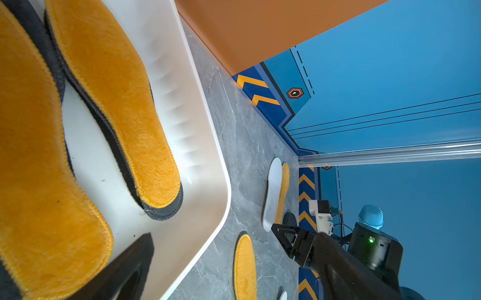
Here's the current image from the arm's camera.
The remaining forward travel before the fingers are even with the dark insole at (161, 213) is 91 mm.
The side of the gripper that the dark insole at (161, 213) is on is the left.
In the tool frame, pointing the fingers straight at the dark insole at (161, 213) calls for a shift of 93 mm to the left and 77 mm down.
